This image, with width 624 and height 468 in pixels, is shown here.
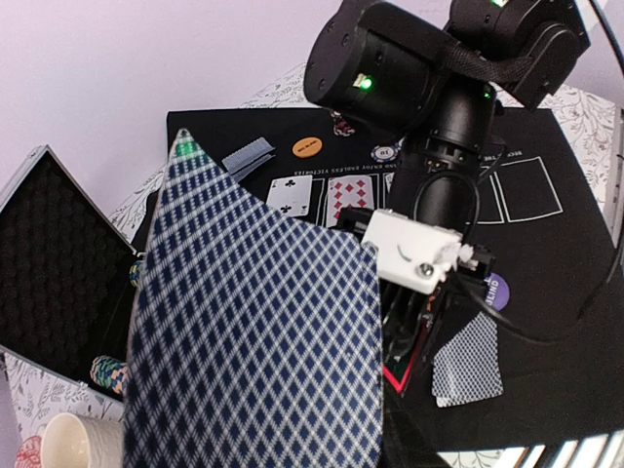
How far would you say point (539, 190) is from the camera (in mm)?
344

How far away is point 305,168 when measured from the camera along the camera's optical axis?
492 mm

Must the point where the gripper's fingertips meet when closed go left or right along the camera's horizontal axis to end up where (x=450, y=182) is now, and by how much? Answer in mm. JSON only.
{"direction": "right", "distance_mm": 81}

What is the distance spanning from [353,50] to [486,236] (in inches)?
11.19

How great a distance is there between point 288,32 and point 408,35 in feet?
2.211

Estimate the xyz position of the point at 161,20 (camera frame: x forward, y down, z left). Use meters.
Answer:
(0.483, -0.381, 0.270)

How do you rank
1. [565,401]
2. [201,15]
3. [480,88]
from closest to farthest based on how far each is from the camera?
1. [480,88]
2. [565,401]
3. [201,15]

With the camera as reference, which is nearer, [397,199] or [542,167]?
[397,199]

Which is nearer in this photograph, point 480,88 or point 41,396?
point 480,88

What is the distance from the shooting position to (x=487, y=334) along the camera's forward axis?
10.55 inches

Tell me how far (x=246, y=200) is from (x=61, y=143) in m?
0.571

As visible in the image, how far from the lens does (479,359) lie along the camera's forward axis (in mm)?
259

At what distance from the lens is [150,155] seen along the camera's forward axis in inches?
23.44

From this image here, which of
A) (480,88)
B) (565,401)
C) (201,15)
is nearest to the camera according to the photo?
(480,88)

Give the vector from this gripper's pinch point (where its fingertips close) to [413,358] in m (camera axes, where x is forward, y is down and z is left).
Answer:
(0.123, 0.039, -0.074)

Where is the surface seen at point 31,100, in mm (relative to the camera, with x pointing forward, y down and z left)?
(381, -210, 452)

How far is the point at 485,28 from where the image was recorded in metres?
0.149

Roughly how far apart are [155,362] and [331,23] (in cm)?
18.0

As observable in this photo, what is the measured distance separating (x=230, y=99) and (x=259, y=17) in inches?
7.88

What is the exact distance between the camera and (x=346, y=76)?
0.145m

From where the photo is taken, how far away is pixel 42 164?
0.885ft

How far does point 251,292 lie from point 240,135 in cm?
55.1

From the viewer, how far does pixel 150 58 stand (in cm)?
50.5

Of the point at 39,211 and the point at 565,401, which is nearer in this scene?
the point at 565,401

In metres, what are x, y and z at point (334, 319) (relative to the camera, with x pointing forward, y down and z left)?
(0.079, 0.022, -0.006)

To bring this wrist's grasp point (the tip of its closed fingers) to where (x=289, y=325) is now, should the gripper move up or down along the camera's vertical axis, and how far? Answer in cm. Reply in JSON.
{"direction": "up", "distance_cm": 3.0}

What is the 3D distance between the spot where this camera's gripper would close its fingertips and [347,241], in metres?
0.050
